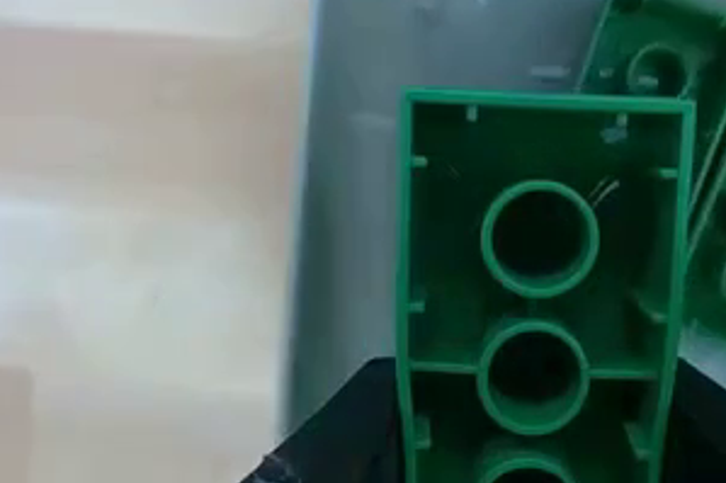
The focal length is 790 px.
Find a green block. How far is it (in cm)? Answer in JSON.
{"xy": [542, 175], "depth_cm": 9.5}
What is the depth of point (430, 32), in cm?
18.3
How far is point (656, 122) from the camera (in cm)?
9.1
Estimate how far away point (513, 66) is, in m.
0.184
